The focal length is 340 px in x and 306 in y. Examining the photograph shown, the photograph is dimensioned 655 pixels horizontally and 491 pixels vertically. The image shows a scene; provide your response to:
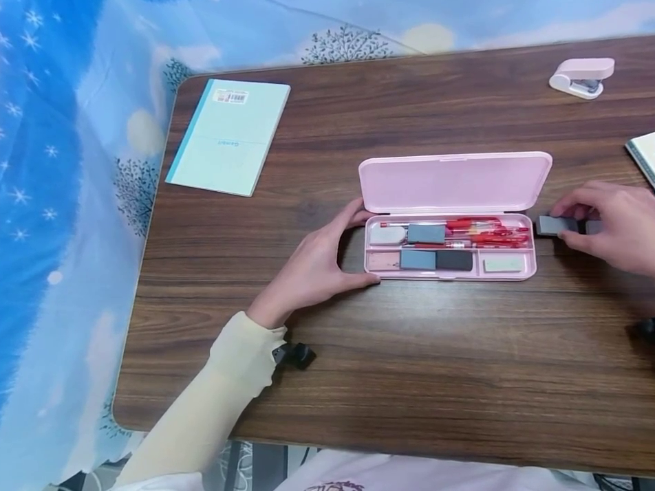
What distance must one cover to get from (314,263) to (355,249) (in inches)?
3.90

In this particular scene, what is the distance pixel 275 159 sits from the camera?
1.694ft

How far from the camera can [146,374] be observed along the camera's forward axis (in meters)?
0.46

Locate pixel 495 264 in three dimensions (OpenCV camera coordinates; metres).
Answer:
(0.204, 0.026, 0.406)

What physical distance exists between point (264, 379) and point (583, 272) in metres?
0.39

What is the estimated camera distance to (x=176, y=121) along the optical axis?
56.8 centimetres

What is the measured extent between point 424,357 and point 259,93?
493 millimetres

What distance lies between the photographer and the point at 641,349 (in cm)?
36.0

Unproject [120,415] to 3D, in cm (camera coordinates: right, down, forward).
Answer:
(-26.1, 24.0, 45.3)

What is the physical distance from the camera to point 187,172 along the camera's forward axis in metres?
0.53

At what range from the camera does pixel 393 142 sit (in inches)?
19.24

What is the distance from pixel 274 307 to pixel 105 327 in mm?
245

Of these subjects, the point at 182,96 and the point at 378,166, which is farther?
the point at 182,96

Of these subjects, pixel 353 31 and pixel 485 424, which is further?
pixel 353 31

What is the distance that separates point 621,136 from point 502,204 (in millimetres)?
201

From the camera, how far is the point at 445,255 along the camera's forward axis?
0.41 metres

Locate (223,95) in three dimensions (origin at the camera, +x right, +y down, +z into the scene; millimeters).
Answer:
(-165, -267, 563)

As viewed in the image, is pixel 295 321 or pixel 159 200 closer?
pixel 295 321

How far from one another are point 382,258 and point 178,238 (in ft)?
0.97

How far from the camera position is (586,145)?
431mm

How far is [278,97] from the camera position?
544mm
